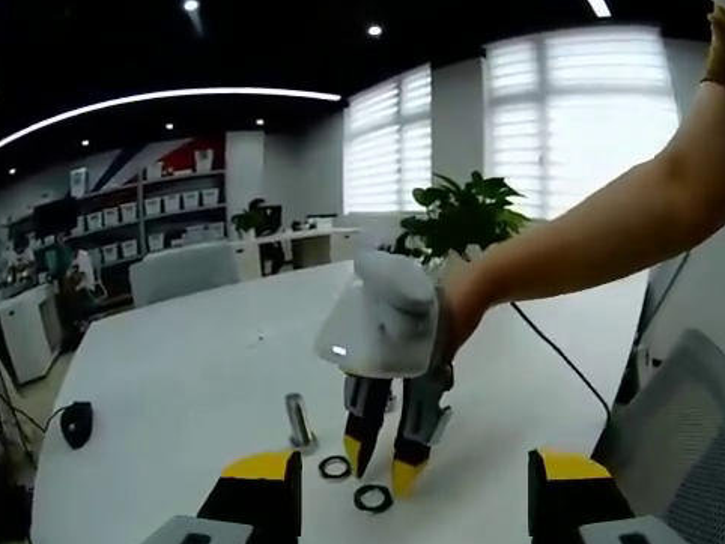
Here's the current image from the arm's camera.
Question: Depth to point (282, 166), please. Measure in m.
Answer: 5.531 m

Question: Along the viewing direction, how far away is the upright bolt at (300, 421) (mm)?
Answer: 294 mm

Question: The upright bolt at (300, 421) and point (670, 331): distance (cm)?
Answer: 227.9 cm

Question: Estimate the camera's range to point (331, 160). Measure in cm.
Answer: 481.9 cm

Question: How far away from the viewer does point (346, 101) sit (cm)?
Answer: 438.0 cm

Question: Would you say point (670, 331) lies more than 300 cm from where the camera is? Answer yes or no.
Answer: no

